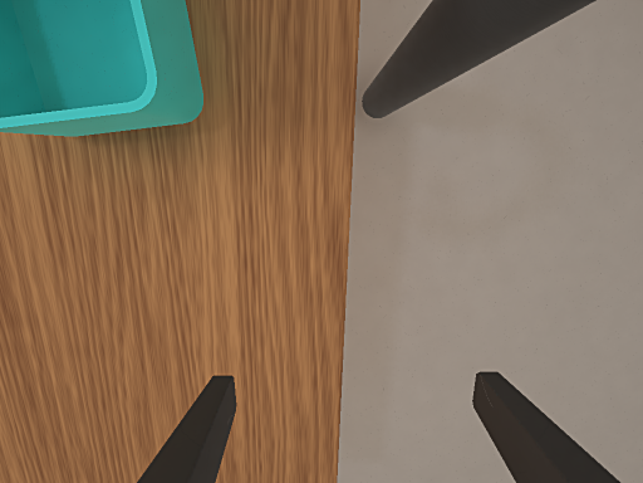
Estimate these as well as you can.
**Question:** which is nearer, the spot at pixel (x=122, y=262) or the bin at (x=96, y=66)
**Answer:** Between the spot at pixel (x=122, y=262) and the bin at (x=96, y=66), the lens is nearest to the bin at (x=96, y=66).

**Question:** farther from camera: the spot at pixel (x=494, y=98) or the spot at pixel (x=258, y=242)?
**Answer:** Between the spot at pixel (x=494, y=98) and the spot at pixel (x=258, y=242), the more distant from the lens is the spot at pixel (x=494, y=98).

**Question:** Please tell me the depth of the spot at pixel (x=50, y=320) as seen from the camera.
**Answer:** The depth at the spot at pixel (x=50, y=320) is 275 mm.

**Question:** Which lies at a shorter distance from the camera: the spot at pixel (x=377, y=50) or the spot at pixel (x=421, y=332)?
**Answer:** Looking at the spot at pixel (x=377, y=50) and the spot at pixel (x=421, y=332), the camera sits closer to the spot at pixel (x=377, y=50).

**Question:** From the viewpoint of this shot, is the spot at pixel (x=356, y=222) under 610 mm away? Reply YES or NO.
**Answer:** NO

